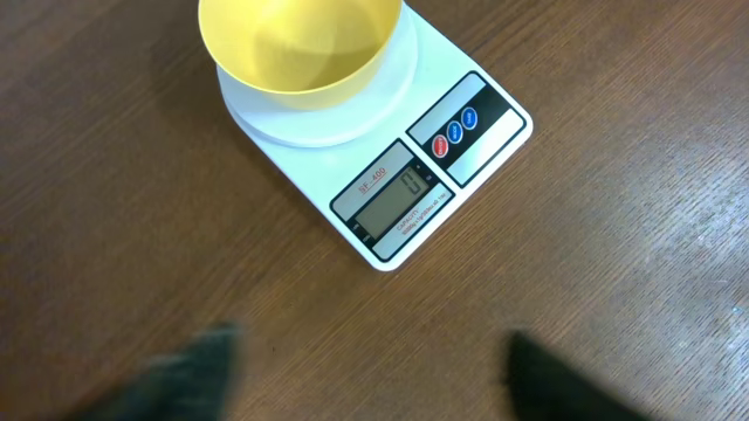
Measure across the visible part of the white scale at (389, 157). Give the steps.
True size: about 15.0 cm
Edges: (294, 182), (442, 35)
Apparent size = sqrt((442 - 294)^2 + (182 - 35)^2) = 209 px
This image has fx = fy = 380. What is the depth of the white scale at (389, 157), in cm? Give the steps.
Distance from the camera = focal length * true size / apparent size = 380 * 15.0 / 209 = 27.3 cm
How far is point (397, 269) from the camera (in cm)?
26.8
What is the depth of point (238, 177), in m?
0.29
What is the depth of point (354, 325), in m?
0.26
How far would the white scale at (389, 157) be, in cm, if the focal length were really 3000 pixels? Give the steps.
Distance from the camera = focal length * true size / apparent size = 3000 * 15.0 / 209 = 215.3 cm
